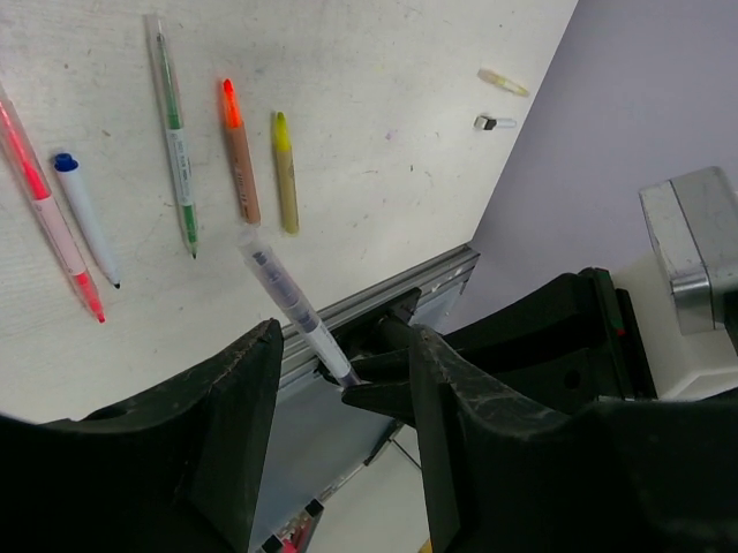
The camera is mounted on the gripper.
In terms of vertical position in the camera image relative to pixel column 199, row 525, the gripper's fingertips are further up.
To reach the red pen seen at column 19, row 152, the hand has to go left.
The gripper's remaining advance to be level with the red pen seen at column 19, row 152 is 0.081 m.
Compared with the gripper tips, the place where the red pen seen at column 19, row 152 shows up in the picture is higher.
